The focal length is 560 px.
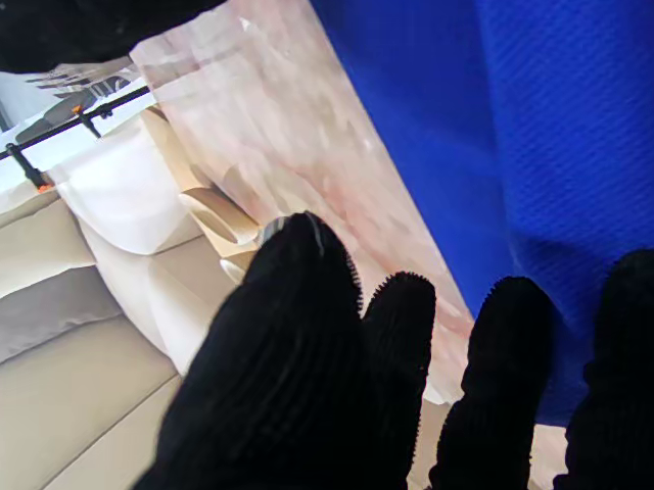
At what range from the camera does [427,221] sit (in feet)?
0.85

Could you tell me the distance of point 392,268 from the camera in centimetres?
37.2

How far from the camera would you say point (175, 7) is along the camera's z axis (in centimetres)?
14.2

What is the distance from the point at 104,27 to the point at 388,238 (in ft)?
0.76

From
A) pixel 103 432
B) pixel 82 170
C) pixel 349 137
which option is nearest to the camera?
pixel 349 137

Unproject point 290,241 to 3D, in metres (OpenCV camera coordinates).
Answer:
(-0.005, 0.000, 0.082)

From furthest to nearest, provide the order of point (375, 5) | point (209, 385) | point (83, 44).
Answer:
1. point (375, 5)
2. point (83, 44)
3. point (209, 385)

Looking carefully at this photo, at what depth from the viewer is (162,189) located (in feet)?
2.80

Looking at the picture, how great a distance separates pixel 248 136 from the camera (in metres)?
0.51

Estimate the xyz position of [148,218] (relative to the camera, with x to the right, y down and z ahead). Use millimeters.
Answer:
(-237, -33, 805)

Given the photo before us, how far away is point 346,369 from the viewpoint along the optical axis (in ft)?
0.23

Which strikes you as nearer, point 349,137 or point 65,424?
point 349,137

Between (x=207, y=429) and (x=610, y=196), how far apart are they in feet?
0.36

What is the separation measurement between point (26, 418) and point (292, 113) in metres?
0.43

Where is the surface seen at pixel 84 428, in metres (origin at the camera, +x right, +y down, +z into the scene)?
(-0.230, 0.177, 0.558)

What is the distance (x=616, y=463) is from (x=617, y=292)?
3.4 centimetres

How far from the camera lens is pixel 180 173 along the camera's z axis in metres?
0.88

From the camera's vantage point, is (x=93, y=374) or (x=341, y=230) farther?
(x=93, y=374)

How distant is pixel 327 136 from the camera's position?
1.139ft

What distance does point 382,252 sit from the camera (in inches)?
14.60

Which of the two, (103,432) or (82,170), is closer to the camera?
(103,432)

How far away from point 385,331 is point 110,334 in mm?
593

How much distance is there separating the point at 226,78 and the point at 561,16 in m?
0.38
